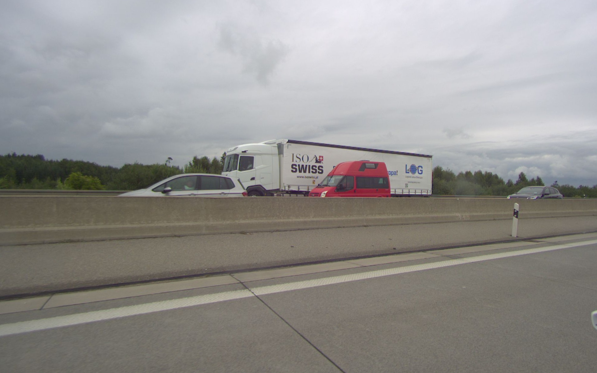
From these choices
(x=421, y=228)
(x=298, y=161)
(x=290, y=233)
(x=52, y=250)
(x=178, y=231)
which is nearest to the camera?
(x=52, y=250)

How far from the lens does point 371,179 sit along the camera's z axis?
58.5ft

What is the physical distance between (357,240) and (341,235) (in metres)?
0.46

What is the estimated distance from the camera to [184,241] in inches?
268

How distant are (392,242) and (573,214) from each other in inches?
578

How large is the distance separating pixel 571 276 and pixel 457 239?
3.59 m

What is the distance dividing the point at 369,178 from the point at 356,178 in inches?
38.3

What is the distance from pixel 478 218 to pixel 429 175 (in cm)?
1363

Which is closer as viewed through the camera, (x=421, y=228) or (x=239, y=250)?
(x=239, y=250)

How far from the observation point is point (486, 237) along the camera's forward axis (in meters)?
9.77

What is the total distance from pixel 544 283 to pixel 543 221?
10401 millimetres

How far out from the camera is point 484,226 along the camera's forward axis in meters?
11.3

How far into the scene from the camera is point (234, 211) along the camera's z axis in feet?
26.4

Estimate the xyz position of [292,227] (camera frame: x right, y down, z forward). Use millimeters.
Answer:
(-150, 1081, 8648)

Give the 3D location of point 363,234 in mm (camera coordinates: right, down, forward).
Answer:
(1778, 1286, 8619)

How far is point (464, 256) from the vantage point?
7.04m

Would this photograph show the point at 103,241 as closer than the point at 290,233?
Yes

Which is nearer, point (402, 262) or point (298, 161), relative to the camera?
point (402, 262)

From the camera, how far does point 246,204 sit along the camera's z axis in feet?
26.9

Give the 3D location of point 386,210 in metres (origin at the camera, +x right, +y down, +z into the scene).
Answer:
(2.97, 0.76, 10.53)

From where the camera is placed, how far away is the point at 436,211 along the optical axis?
11704 millimetres

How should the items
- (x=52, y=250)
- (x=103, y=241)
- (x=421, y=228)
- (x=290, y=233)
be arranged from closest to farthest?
(x=52, y=250), (x=103, y=241), (x=290, y=233), (x=421, y=228)

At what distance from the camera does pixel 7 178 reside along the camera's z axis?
38.4 m
